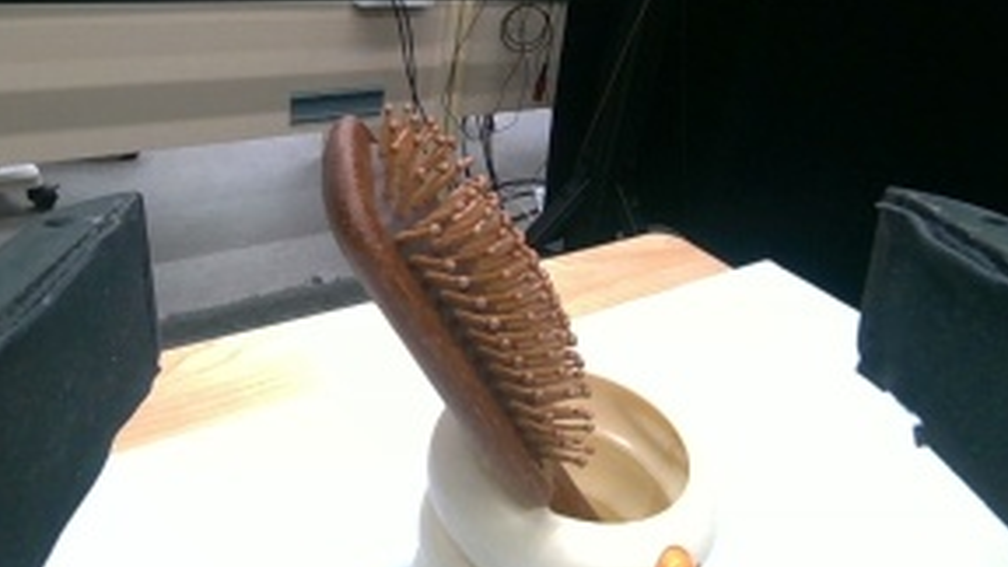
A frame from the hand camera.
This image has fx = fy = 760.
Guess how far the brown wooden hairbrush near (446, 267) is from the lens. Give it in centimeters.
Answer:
Around 19.2 centimeters.
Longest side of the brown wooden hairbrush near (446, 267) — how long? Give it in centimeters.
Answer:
It measures roughly 11.9 centimeters.
